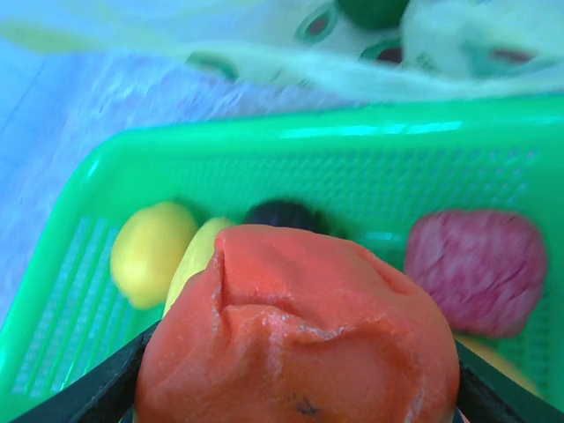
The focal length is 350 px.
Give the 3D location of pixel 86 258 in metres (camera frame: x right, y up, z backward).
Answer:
(-0.157, -0.037, -0.270)

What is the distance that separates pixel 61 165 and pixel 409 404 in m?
0.549

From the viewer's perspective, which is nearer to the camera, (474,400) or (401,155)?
(474,400)

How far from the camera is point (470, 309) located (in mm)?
159

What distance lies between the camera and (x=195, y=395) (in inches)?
2.44

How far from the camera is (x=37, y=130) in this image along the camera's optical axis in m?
0.557

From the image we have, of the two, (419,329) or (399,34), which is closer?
(419,329)

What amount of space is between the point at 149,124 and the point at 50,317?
0.252 m

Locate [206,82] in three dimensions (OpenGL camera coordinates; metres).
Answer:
(-0.092, 0.151, -0.400)

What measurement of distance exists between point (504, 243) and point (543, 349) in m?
0.074

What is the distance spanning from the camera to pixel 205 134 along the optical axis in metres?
0.212

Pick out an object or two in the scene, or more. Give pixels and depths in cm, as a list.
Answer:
- orange fruit (295,335): 6.5 cm

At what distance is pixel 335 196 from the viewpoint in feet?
0.706

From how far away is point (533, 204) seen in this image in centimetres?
16.1

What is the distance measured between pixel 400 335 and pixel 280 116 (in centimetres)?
14.5

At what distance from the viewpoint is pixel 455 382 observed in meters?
0.061

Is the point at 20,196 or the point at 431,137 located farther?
the point at 20,196

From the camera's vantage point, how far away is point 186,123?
0.224 m
